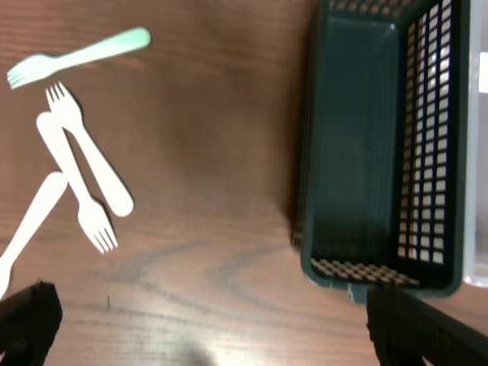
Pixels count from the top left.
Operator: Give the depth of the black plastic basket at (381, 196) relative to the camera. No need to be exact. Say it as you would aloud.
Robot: Fourteen inches
